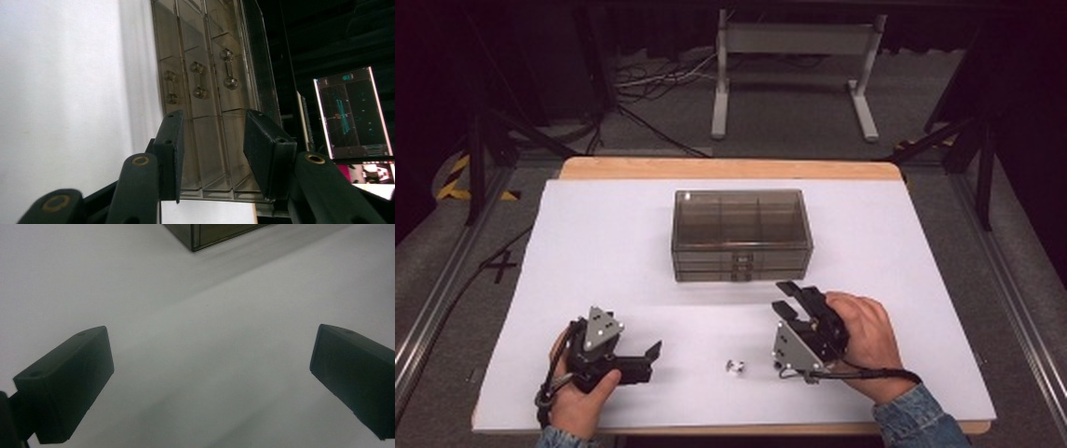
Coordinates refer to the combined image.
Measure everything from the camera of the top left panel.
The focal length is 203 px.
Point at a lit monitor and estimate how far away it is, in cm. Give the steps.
Position in the image: (351, 112)
Edge pixels: (341, 73), (361, 157)
Size in the image = sqrt((361 - 341)^2 + (157 - 73)^2) = 86 px
True size: about 57.5 cm
Depth = focal length * true size / size in the image = 203 * 57.5 / 86 = 135.7 cm
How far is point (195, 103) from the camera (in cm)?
20.4
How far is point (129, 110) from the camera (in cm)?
18.6
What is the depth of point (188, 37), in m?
0.210
